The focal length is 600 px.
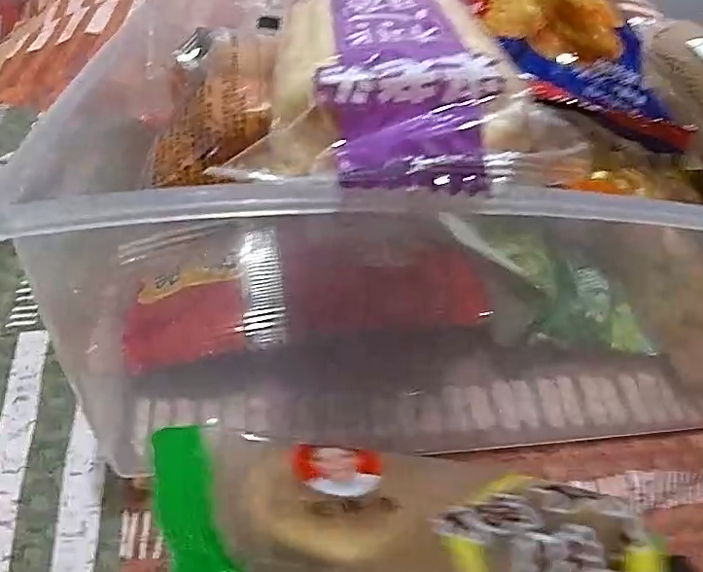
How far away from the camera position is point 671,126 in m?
0.146

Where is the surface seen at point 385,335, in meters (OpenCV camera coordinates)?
(0.006, 0.009, 0.104)

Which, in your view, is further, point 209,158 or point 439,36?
point 209,158

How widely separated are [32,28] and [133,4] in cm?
8.9

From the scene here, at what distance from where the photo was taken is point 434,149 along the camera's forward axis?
8.6 cm

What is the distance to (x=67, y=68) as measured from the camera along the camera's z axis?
1.096ft

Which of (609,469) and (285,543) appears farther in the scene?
(609,469)

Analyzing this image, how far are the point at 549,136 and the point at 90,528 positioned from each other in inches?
4.98

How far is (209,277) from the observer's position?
0.296 feet

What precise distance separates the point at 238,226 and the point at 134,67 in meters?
0.091

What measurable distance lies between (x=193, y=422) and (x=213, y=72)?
8.9cm

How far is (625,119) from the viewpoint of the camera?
148 mm

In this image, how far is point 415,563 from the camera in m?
0.087

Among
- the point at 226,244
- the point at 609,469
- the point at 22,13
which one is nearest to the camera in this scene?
the point at 226,244

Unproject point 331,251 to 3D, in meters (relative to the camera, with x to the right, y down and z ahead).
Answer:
(-0.003, -0.005, 0.090)

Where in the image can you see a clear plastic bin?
(289, 209)

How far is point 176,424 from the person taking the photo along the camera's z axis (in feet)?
0.384

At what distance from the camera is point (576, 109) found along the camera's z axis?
0.491 ft
